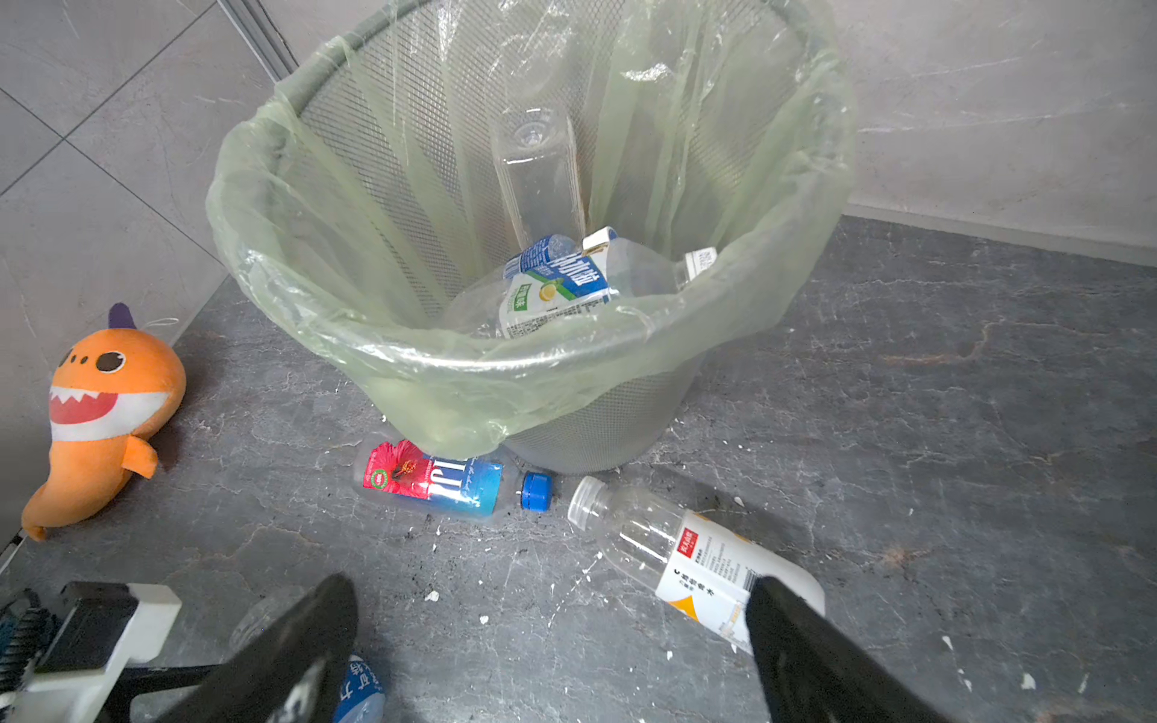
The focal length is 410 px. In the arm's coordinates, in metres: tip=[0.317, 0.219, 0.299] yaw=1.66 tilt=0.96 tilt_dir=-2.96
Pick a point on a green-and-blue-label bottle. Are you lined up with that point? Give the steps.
Green-and-blue-label bottle: pixel (557, 281)
Going straight down, the gripper lands at: (606, 595)
Offset right in the picture ≈ -0.014 m
Offset up in the picture ≈ 0.153 m
Picture right, in the arm's axes = (cos(yaw), sin(yaw)) = (cos(1.66), sin(1.66)) = (-0.089, 0.996)
Picture up, in the arm's axes = (-sin(yaw), cos(yaw)) = (-0.996, -0.089)
Move = offset right * picture right + offset up * picture up = -0.014 * (-0.089, 0.996) + 0.153 * (-0.996, -0.089) = (-0.151, -0.028) m
New position = tip + move = (0.317, 0.219) + (-0.151, -0.028) = (0.166, 0.191) m
Length of the move = sqrt((-0.151)^2 + (-0.028)^2) = 0.154 m
Lined up (within 0.02 m)? 0.154 >= 0.02, so no
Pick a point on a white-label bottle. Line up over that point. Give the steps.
White-label bottle: pixel (695, 550)
Going straight down, the gripper lands at: (606, 595)
Offset right in the picture ≈ 0.069 m
Offset up in the picture ≈ 0.027 m
Picture right, in the arm's axes = (cos(yaw), sin(yaw)) = (cos(1.66), sin(1.66)) = (-0.089, 0.996)
Picture up, in the arm's axes = (-sin(yaw), cos(yaw)) = (-0.996, -0.089)
Move = offset right * picture right + offset up * picture up = 0.069 * (-0.089, 0.996) + 0.027 * (-0.996, -0.089) = (-0.033, 0.066) m
New position = tip + move = (0.317, 0.219) + (-0.033, 0.066) = (0.284, 0.285) m
Length of the move = sqrt((-0.033)^2 + 0.066^2) = 0.074 m
Lined up before the move (within 0.02 m)? 0.074 >= 0.02, so no
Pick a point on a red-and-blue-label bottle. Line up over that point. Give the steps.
Red-and-blue-label bottle: pixel (439, 478)
Going straight down, the gripper lands at: (606, 595)
Offset right in the picture ≈ -0.133 m
Offset up in the picture ≈ 0.080 m
Picture right, in the arm's axes = (cos(yaw), sin(yaw)) = (cos(1.66), sin(1.66)) = (-0.089, 0.996)
Picture up, in the arm's axes = (-sin(yaw), cos(yaw)) = (-0.996, -0.089)
Move = offset right * picture right + offset up * picture up = -0.133 * (-0.089, 0.996) + 0.080 * (-0.996, -0.089) = (-0.068, -0.140) m
New position = tip + move = (0.317, 0.219) + (-0.068, -0.140) = (0.249, 0.079) m
Length of the move = sqrt((-0.068)^2 + (-0.140)^2) = 0.156 m
Lined up before the move (within 0.02 m)? 0.156 >= 0.02, so no
